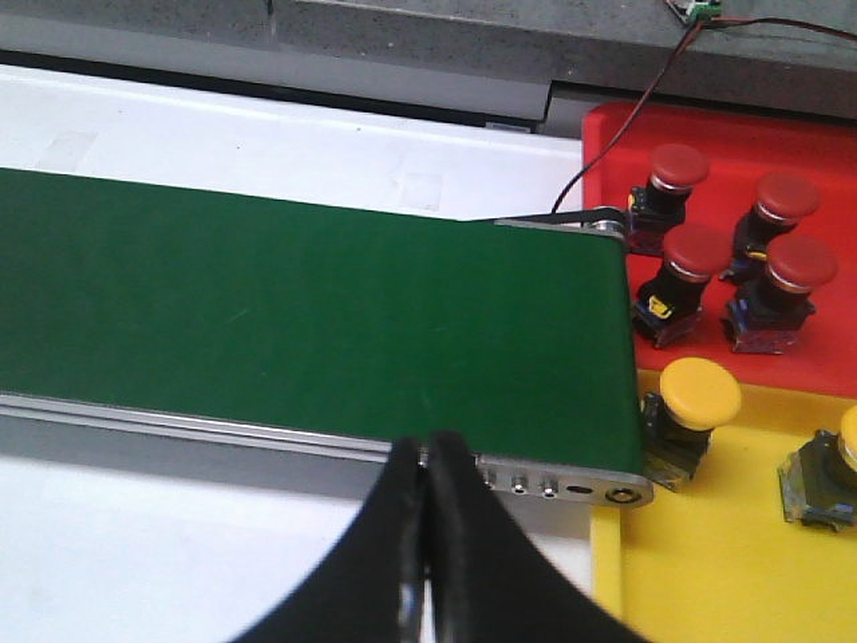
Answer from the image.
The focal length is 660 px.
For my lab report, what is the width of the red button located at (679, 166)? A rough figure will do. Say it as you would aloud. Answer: three centimetres
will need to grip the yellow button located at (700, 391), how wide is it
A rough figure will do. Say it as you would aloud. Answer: four centimetres
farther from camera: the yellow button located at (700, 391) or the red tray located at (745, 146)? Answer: the red tray
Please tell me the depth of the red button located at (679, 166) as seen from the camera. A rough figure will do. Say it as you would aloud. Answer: forty-two centimetres
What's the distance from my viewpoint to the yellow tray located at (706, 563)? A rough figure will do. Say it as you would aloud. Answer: thirty-four centimetres
